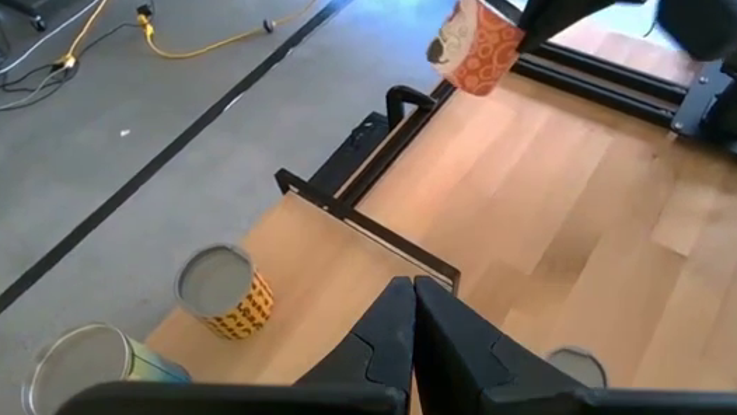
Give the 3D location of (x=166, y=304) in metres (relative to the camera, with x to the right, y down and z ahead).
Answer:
(-0.683, 0.329, 1.513)

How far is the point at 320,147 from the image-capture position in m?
1.841

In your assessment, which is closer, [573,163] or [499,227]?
[499,227]

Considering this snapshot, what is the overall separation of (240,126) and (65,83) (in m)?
1.068

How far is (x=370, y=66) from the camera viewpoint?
208.8cm

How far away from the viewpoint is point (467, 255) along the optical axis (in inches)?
22.50

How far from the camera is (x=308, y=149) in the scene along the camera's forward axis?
1.848 metres

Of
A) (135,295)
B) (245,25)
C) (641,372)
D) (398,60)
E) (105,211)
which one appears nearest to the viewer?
(641,372)

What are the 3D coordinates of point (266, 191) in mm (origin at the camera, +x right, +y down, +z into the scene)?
(-391, -62, 1748)

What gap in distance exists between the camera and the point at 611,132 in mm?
655

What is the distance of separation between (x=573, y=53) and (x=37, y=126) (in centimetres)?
234.9

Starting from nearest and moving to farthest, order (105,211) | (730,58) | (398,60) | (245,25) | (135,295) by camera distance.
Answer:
1. (730,58)
2. (135,295)
3. (105,211)
4. (398,60)
5. (245,25)

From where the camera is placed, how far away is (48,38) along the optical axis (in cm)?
252.0

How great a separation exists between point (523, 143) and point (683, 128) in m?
0.210

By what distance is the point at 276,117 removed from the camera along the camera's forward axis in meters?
1.972

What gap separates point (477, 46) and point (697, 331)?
0.413 metres

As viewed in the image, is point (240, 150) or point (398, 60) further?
point (398, 60)

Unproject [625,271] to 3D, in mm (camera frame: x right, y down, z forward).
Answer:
(307, 76, 537)

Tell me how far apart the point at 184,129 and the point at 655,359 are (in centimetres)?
195.0

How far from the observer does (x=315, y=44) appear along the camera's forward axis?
87.65 inches

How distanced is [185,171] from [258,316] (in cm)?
162.9

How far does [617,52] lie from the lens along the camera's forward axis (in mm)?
728

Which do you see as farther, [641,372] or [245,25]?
[245,25]
